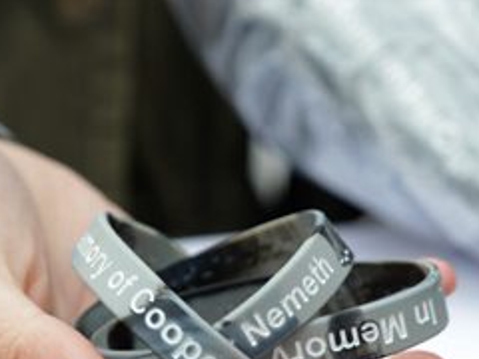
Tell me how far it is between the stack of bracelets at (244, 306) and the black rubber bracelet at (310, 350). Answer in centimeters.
About 1.5 centimeters

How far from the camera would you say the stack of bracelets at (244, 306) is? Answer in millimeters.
About 361 millimeters

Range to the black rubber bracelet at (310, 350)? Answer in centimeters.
About 36.4 centimeters

